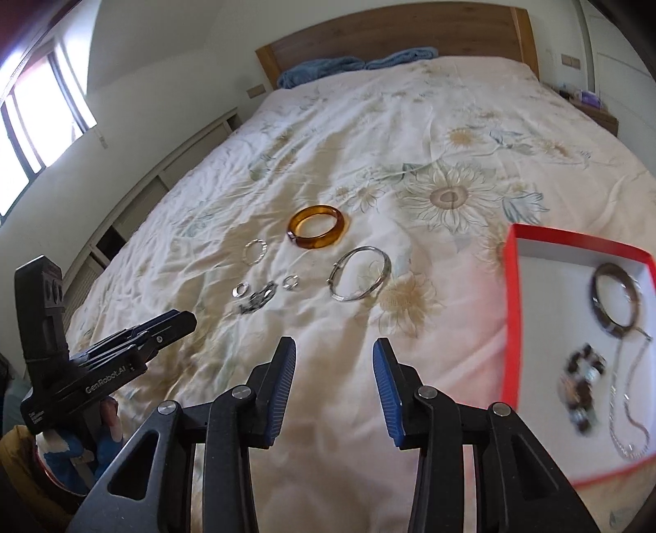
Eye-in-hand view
Range to the red box at x=511, y=311 (centimetres)?

~16.0 centimetres

what depth is point x=515, y=393 at
[centimetres]

~11.1 centimetres

Distance from the red box at x=511, y=311 to point x=515, y=393 (centimetres)?

~7.2 centimetres

Determine the distance from point x=324, y=257 to point x=509, y=159. [centimetres]

~32.3 centimetres

Which lies at the greater depth: point x=292, y=397 or point x=329, y=94?

Point x=329, y=94

Is point x=324, y=257 set back farther from the camera than point x=468, y=267?

Yes

For my depth test, please say which of point x=509, y=159 and point x=211, y=375 is the farther object.

Point x=509, y=159

